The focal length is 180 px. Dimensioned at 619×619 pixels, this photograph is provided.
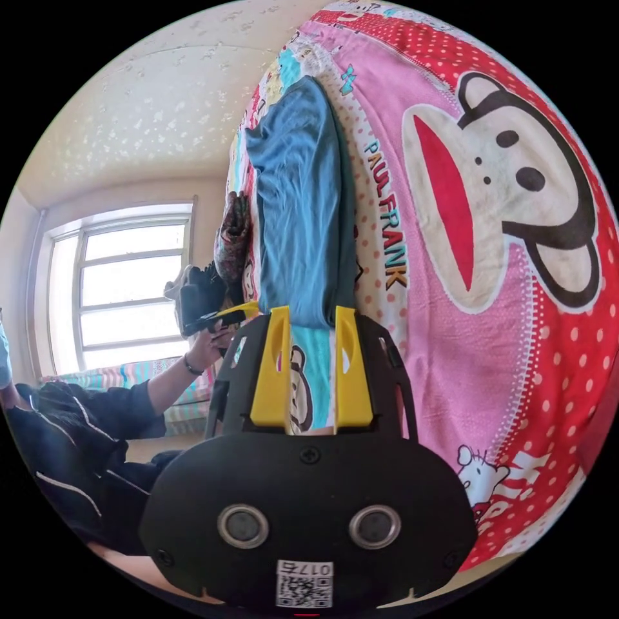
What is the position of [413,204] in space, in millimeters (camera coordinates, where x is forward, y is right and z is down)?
(131, 99, -103)

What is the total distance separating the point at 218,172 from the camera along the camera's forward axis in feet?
4.222

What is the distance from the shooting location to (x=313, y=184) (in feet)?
0.681

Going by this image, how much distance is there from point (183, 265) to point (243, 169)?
46.97 inches

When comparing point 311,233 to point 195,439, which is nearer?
point 311,233

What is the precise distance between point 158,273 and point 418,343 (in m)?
2.025

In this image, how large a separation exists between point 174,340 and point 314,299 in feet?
5.871

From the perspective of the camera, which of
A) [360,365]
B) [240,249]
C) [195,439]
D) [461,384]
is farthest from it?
[195,439]

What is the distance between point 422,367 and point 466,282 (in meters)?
0.082

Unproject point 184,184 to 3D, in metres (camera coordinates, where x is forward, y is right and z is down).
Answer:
(1.236, -1.190, -1.288)

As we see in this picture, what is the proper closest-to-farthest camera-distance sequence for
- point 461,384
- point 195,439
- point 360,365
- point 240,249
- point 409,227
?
point 360,365
point 461,384
point 409,227
point 240,249
point 195,439

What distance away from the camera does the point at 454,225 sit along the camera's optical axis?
103 millimetres

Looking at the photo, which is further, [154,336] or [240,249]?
[154,336]

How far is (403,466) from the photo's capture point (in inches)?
1.54

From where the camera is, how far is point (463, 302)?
0.106 m

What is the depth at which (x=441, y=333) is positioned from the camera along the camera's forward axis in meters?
0.124

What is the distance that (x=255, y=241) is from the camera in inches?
19.55

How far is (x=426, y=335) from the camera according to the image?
5.38 inches

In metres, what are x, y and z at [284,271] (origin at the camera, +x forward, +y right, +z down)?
(0.317, -0.040, -0.081)

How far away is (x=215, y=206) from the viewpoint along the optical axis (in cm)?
140.8

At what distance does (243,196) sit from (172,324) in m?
1.476

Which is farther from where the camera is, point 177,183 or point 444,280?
point 177,183

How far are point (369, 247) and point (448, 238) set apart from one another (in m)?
0.085
